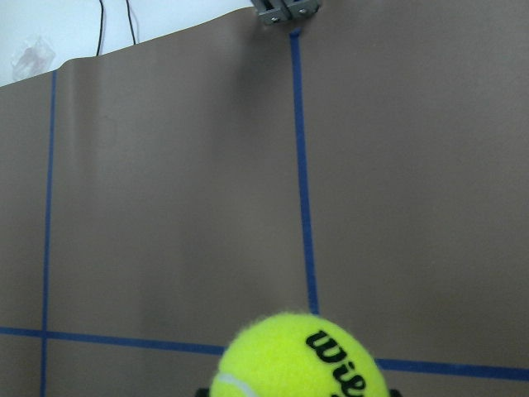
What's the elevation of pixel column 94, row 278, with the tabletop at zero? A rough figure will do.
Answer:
Around 0 cm.
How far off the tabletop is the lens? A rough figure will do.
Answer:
Around 38 cm.
